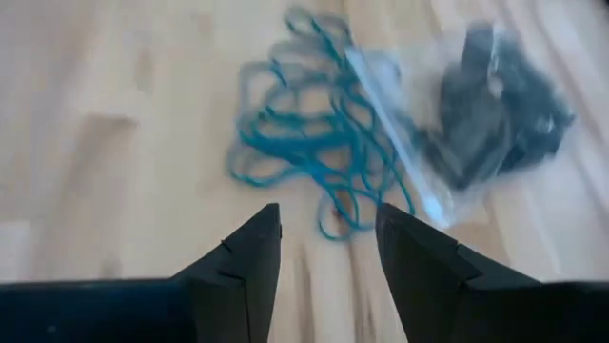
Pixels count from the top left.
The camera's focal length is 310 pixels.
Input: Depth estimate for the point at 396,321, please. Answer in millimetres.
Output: The depth is 195 millimeters.
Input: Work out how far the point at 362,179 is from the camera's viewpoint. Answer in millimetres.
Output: Roughly 231 millimeters from the viewpoint.
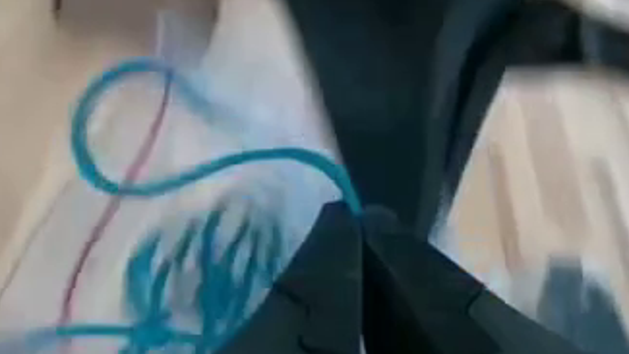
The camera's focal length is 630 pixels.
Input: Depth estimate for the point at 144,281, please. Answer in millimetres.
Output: The depth is 337 millimeters.
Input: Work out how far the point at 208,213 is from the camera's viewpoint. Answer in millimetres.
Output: Roughly 376 millimeters from the viewpoint.
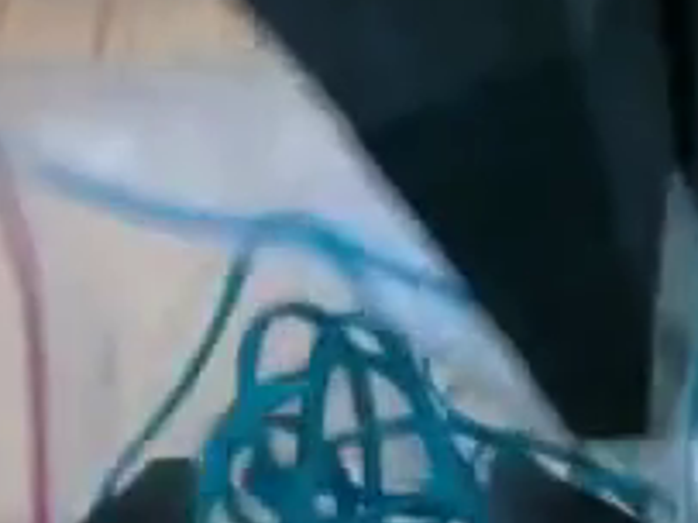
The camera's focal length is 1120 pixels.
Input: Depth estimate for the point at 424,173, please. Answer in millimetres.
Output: The depth is 107 millimeters.
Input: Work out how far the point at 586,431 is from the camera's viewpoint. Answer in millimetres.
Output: Roughly 108 millimeters from the viewpoint.
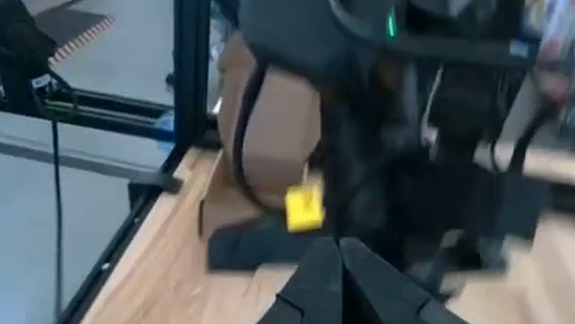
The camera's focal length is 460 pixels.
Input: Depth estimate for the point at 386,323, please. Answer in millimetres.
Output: The depth is 66 millimeters.
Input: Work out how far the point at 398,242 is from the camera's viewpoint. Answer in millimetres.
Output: Roughly 214 millimeters from the viewpoint.
